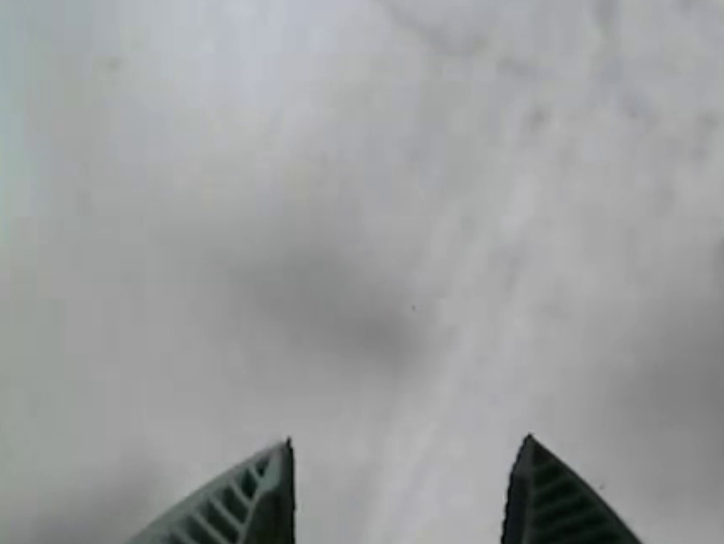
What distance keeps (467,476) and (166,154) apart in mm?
94

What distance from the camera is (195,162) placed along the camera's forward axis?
0.548ft

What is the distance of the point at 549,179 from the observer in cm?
15.8

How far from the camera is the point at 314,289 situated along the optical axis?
16.1 centimetres

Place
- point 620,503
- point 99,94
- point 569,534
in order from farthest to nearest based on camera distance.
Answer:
point 99,94
point 620,503
point 569,534

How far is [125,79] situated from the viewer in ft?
0.561

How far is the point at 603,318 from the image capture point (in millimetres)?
154

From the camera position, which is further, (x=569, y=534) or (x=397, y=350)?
(x=397, y=350)

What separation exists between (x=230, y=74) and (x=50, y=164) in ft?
0.147

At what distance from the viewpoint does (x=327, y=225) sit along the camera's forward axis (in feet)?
0.533

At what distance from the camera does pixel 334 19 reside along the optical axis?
166 mm

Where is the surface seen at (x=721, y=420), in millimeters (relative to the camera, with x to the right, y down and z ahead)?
(69, 29, 150)

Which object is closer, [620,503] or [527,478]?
[527,478]

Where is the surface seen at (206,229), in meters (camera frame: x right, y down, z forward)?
(-0.033, -0.009, 0.165)

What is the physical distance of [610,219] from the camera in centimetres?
15.6

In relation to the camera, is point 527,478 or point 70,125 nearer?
point 527,478

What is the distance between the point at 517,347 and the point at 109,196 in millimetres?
93

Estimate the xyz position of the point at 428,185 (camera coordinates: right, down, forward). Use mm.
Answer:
(14, -18, 161)

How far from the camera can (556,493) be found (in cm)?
10.9

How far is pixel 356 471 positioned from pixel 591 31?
0.101 metres

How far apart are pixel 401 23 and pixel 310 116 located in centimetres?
2.7

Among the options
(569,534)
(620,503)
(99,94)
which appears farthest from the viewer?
(99,94)

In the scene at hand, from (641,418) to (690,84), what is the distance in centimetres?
6.6
